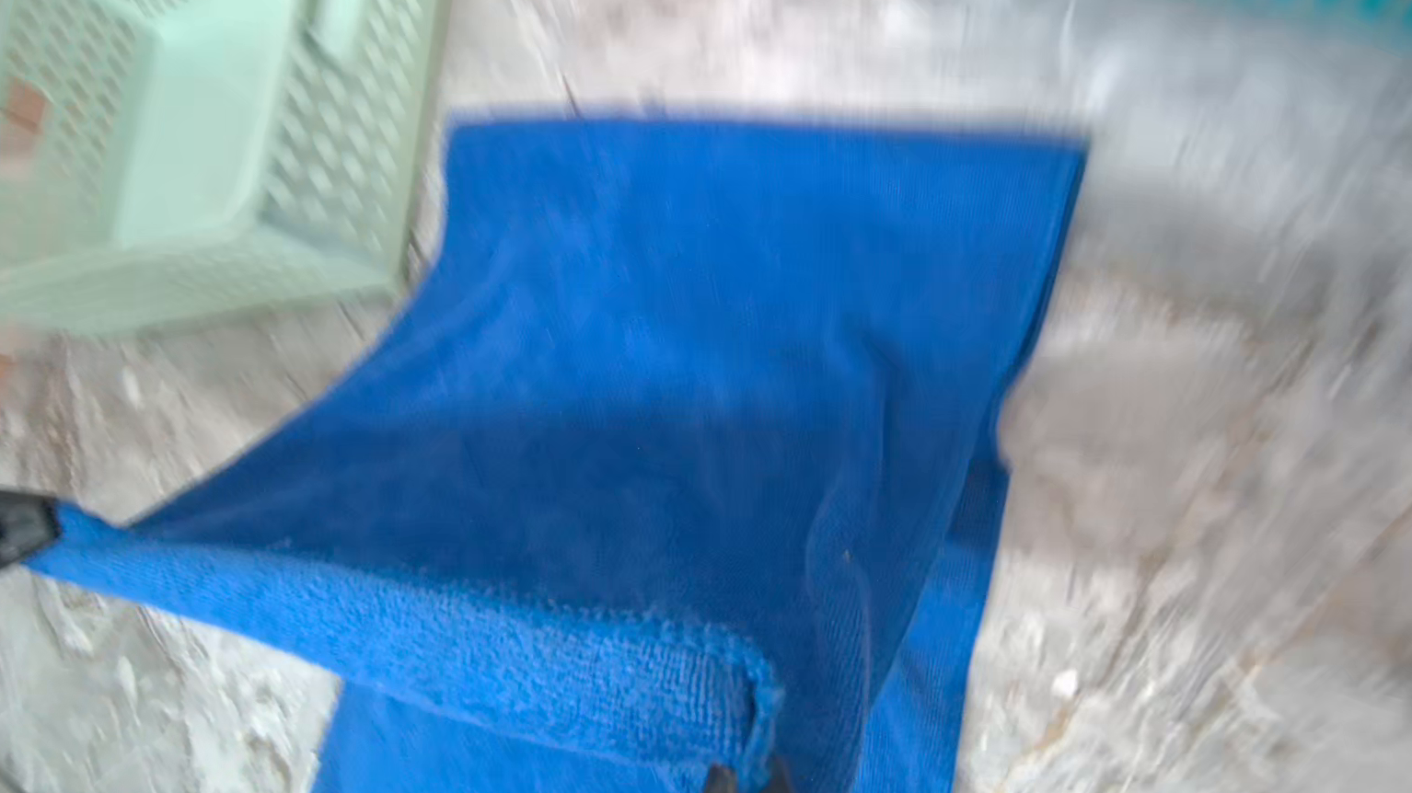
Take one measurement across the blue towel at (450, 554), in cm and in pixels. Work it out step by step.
Real size ≈ 29.8 cm
Opposite edges: (64, 536), (987, 580)
Size in pixels = √((987 − 64)² + (580 − 536)²) = 924 px
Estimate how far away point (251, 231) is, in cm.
26.2
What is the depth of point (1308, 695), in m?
0.166
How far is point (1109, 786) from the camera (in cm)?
17.8
